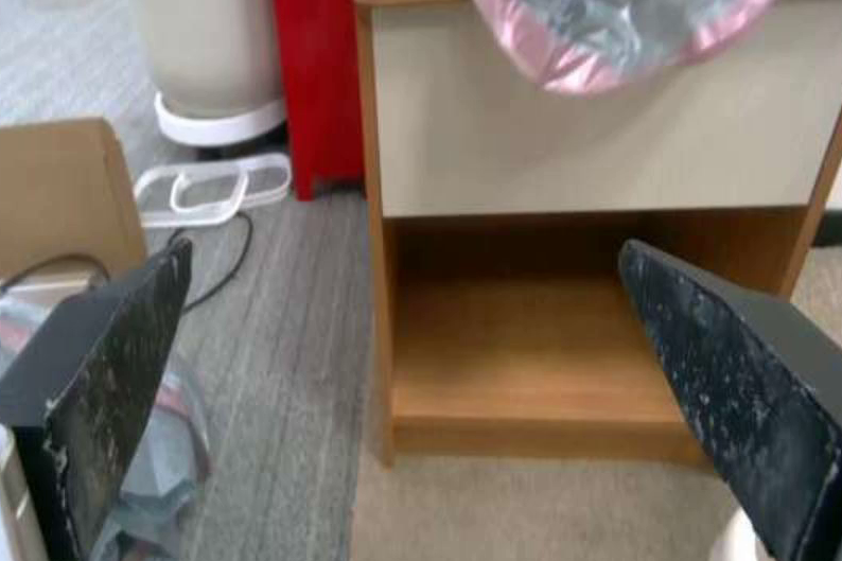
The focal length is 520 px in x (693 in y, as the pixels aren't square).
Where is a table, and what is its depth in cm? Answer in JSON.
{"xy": [591, 138], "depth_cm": 42.6}
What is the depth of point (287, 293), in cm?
87.1
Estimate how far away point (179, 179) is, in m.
1.133
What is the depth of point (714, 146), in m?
0.418
